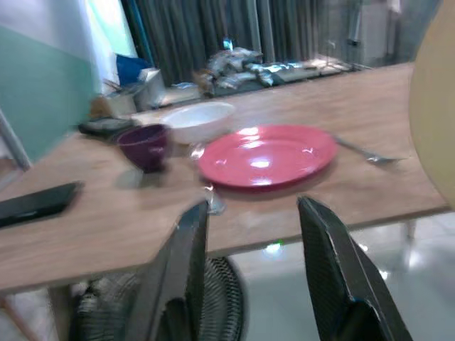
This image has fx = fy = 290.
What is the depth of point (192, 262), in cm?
7.4
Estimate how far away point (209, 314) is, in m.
0.57
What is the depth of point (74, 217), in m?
0.41
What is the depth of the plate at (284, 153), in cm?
43.8
